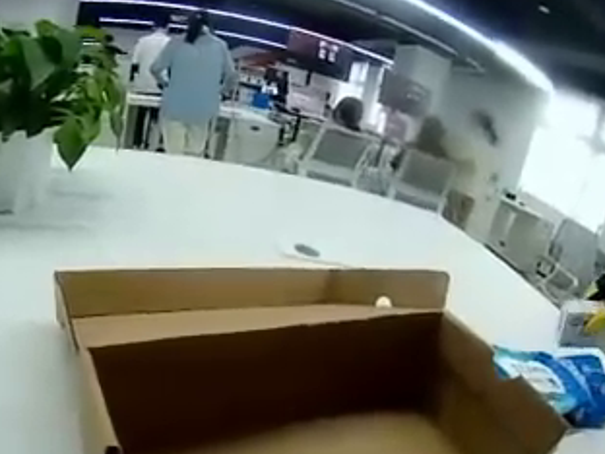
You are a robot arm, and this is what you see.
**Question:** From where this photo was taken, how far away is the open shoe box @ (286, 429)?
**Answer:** Close to 269 mm.

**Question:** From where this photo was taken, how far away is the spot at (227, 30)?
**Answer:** Close to 5527 mm.

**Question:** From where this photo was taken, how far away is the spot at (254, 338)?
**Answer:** Close to 232 mm.

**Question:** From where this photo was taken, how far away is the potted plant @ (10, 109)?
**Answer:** Close to 402 mm.

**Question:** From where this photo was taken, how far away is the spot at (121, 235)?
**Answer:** Close to 505 mm.

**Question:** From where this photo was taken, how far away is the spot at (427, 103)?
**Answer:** Close to 3572 mm.

